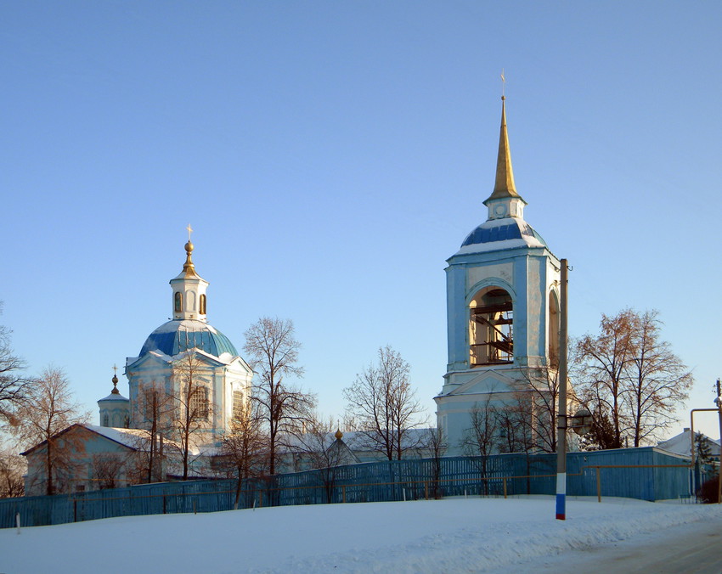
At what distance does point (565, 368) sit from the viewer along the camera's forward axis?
19312 millimetres

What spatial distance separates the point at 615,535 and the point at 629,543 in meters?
1.00

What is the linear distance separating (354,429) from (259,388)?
20302 millimetres

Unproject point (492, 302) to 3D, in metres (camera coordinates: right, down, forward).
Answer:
(6.31, 0.76, 41.97)

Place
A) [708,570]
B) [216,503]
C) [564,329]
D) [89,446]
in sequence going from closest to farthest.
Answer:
[708,570], [564,329], [216,503], [89,446]

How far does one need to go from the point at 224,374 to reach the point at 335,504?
31800mm

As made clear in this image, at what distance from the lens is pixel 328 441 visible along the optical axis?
55.7 metres

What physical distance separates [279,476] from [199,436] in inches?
810

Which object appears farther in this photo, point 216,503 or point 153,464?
point 153,464

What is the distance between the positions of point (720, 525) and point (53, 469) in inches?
1369

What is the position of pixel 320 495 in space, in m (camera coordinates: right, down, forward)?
(-1.51, 7.82, 32.72)

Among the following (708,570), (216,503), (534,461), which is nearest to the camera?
(708,570)

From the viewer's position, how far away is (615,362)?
34.4m

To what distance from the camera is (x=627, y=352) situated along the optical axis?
34.4m

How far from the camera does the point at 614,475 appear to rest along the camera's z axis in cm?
2675

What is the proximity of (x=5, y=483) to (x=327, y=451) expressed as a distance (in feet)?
116

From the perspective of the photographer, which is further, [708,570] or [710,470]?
[710,470]

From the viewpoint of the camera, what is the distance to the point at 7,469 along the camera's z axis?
49938mm

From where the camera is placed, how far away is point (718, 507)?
885 inches

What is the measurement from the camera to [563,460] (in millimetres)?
18516

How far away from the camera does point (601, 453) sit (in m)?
27.4

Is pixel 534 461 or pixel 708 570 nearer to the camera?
pixel 708 570

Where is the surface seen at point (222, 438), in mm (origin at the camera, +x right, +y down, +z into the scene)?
(-7204, 7865, 45281)
